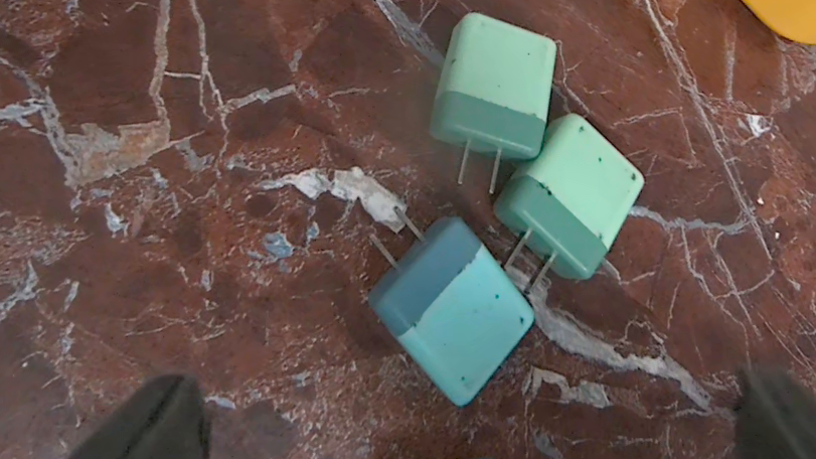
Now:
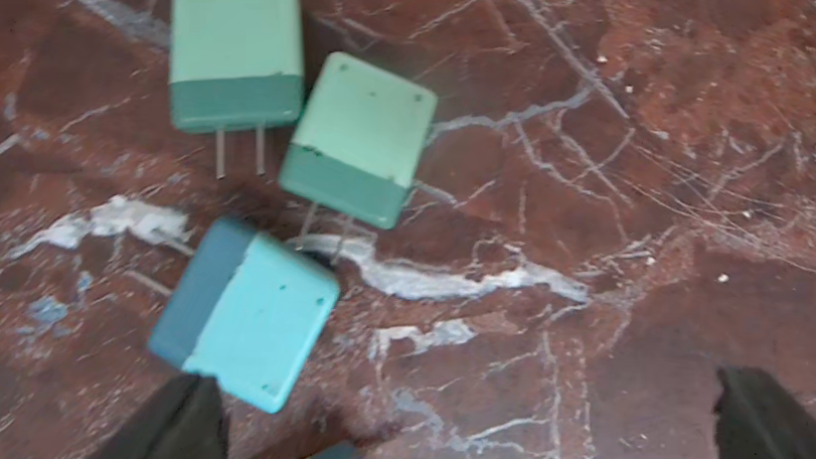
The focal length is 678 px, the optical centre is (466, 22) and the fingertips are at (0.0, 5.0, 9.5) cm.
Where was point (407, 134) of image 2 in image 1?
[618, 205]
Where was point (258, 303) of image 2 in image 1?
[475, 303]
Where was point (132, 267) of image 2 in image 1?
[353, 233]
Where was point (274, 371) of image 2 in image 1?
[473, 368]
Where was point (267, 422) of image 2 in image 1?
[428, 415]
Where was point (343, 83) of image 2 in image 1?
[580, 142]
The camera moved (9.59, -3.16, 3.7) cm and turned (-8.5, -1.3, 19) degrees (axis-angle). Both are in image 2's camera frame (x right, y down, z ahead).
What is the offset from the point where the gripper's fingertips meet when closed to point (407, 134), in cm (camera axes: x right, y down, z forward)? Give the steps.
Match in image 1: (618, 205)
Lens distortion: small
Without the rotation = (618, 205) rotated by (8.5, 1.3, -19) degrees = (665, 43)
Parallax in x = 665 − 407 = 258 px
Pixels from centre = 665 − 466 = 199 px
Depth = (focal length × move right − pixels from centre × move ahead) / parallax = (678 × 9.59 − 199 × 3.7) / 258 = (6502.02 − 736.3) / 258 = 5765.72 / 258 = 22.3 cm
Right of the camera ≈ -1.9 cm
Down from the camera ≈ 3.4 cm
Offset = (right, down, depth) − fingertips = (-1.9, 3.4, 22.3) − (0.0, 5.0, 9.5) = (-1.9, -1.6, 12.8) cm
Between the fingers? no
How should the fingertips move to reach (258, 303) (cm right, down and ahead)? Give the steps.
Match in image 1: (475, 303)
Lens distortion: small
Without the rotation = (475, 303) rotated by (8.5, 1.3, -19) degrees = (560, 174)
Parallax in x = 560 − 258 = 302 px
Pixels from centre = 560 − 466 = 94 px
Depth = (focal length × move right − pixels from centre × move ahead) / parallax = (678 × 9.59 − 94 × 3.7) / 302 = (6502.02 − 347.8) / 302 = 6154.22 / 302 = 20.4 cm
Right of the camera ≈ -6.3 cm
Down from the camera ≈ 7.9 cm
Offset = (right, down, depth) − fingertips = (-6.3, 7.9, 20.4) − (0.0, 5.0, 9.5) = (-6.3, 2.9, 10.9) cm
Between the fingers? no
